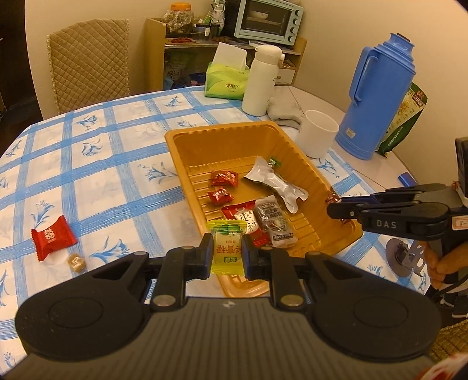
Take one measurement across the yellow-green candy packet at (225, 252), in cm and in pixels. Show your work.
Actual size ≈ 4.0 cm
Edges: (225, 275), (226, 219)
Size in the image = √((226 - 225)² + (275 - 219)²) = 56 px
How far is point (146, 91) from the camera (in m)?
1.210
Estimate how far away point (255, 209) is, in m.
0.318
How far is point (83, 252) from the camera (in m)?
0.243
